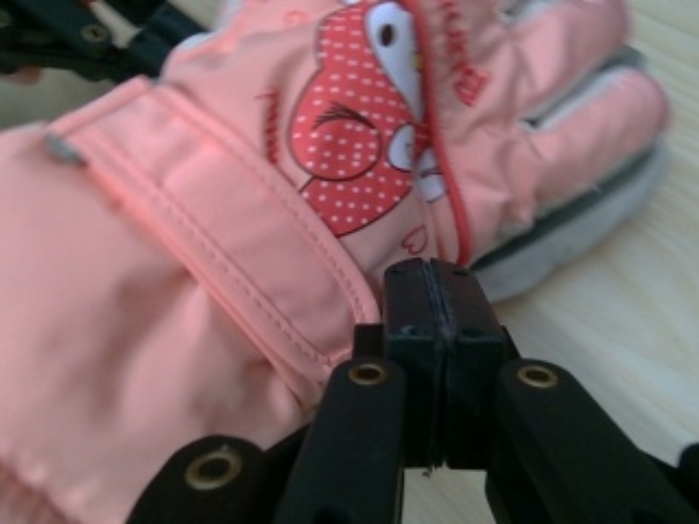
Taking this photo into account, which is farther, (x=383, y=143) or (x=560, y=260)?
(x=560, y=260)

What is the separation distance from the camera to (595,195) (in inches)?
5.75

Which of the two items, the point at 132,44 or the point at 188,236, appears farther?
the point at 132,44

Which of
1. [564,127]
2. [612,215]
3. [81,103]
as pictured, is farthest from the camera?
[81,103]

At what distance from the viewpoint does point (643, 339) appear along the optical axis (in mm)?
145

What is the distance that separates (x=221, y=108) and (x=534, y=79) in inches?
3.42

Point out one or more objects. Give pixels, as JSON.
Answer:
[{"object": "padded salmon-pink fabric winter glove", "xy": [241, 219]}]

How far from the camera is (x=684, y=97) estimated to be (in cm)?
17.4

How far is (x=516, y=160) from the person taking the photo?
13.0 centimetres

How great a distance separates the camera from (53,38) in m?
0.147

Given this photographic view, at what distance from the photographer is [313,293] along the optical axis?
0.301 ft

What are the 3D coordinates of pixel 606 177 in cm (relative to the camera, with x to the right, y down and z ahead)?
(8.1, -2.6, 14.4)

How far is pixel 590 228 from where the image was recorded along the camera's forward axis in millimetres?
151

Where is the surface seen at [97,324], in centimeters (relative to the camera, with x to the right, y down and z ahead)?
(-4.4, 1.1, 8.5)

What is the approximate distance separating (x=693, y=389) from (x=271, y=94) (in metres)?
0.146

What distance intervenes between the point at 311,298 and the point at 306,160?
0.029 meters

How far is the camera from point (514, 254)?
14.0 cm
